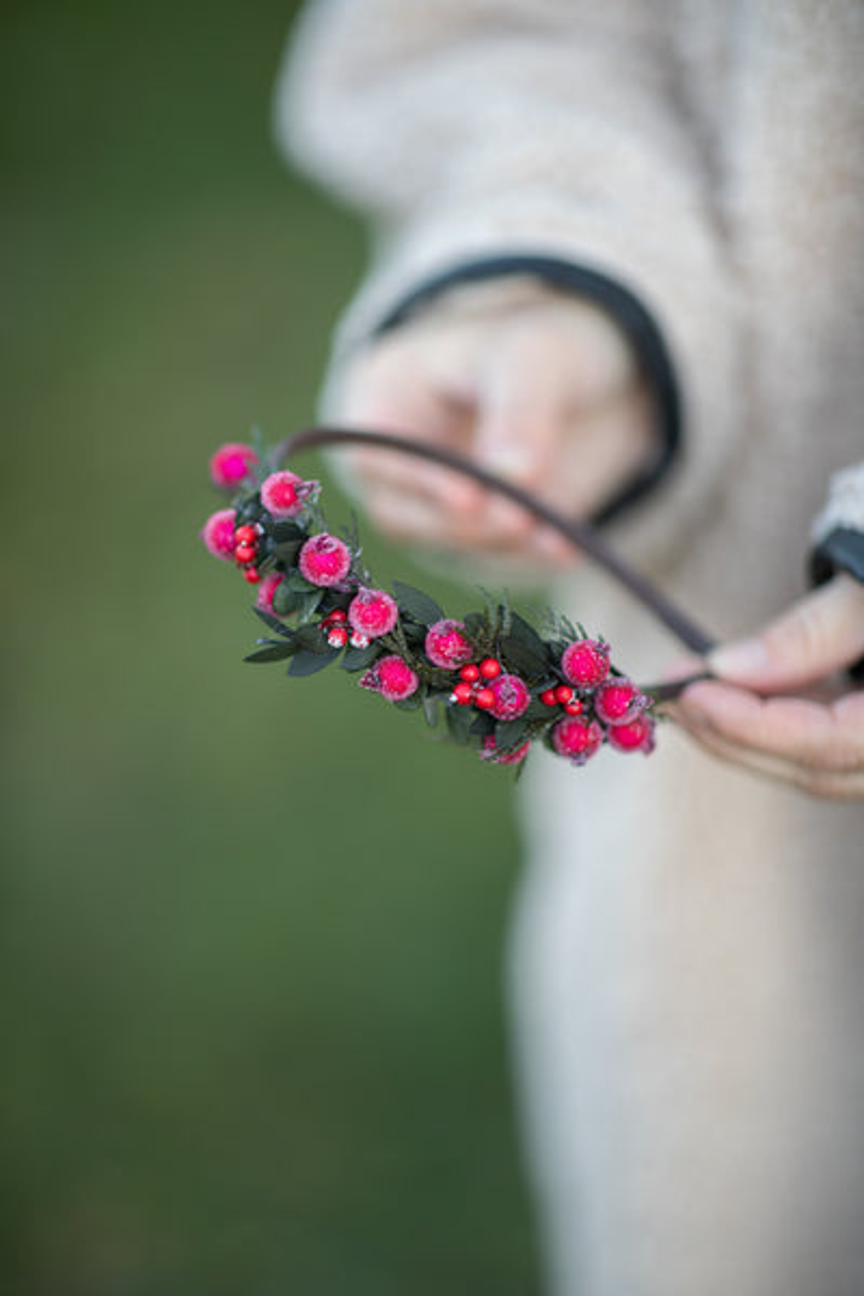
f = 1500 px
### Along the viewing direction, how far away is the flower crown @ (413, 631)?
17.4 inches

